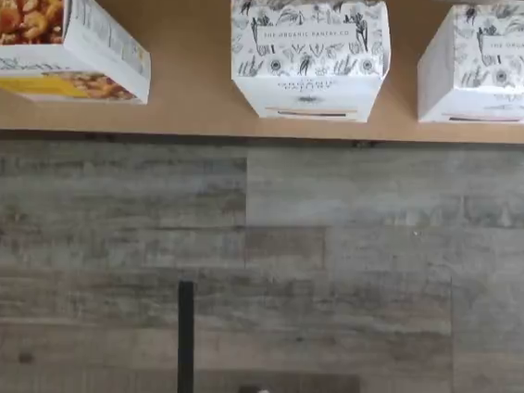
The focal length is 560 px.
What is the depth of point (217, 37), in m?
0.63
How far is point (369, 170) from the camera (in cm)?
67.9
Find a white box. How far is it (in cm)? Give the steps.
Location: (311, 59)
Endpoints: (231, 57), (389, 62)
Span in the image = √((389 − 231)² + (62 − 57)²) = 158 px
Actual span ≈ 12.3 cm
Distance = focal length × actual span ÷ span in the image = 560 × 12.3 ÷ 158 = 43.6 cm
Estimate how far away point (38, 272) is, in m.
0.69
